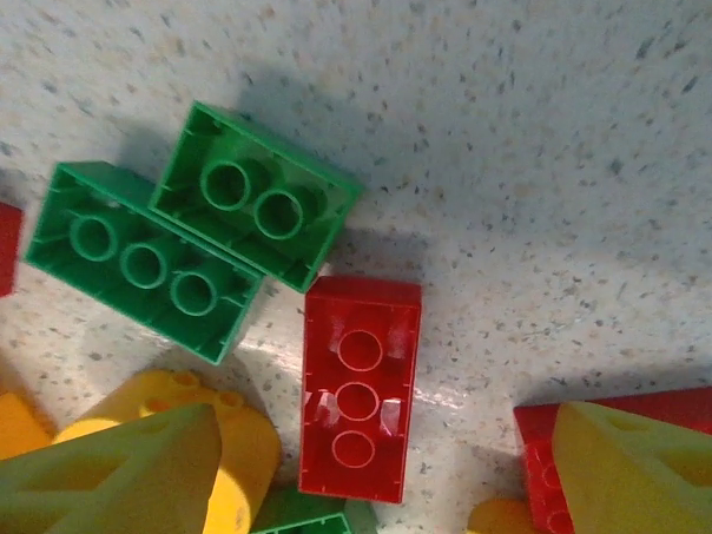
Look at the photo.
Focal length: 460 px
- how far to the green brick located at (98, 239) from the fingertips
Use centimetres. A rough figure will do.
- 10 centimetres
